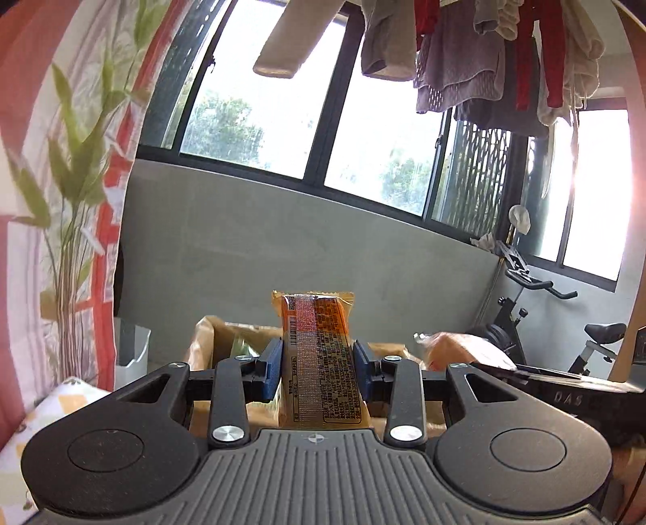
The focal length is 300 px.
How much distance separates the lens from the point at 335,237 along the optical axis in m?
1.468

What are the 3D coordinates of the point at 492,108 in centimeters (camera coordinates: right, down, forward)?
(85.7, -81.0, 112.6)

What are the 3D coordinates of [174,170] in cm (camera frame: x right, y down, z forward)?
(-63.7, -46.5, 119.5)

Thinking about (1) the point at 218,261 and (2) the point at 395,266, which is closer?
(1) the point at 218,261

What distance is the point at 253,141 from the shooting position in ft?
4.617

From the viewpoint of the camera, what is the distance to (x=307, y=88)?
140.4 centimetres

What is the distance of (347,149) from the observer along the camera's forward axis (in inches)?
60.79

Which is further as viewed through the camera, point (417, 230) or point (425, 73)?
point (417, 230)

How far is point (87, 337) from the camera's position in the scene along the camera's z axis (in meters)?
0.517

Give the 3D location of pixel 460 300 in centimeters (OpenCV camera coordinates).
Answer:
(92.1, 16.6, 178.8)

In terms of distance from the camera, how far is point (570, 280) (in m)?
1.289

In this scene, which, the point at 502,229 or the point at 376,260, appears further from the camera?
the point at 502,229

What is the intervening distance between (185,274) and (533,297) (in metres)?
1.946

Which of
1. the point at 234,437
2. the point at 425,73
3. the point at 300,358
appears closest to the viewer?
the point at 234,437

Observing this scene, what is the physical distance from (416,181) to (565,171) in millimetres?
1125

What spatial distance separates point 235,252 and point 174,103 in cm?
87.4

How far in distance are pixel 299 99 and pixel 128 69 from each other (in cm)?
116.1

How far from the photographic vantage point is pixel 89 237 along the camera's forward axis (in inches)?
19.01

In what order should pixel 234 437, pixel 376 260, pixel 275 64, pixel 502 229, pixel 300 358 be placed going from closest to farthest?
pixel 234 437
pixel 300 358
pixel 275 64
pixel 376 260
pixel 502 229

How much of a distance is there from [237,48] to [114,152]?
119.2 cm

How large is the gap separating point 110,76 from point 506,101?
1500 mm

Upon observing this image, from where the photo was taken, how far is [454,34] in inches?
37.19

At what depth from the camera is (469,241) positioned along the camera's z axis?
1821mm
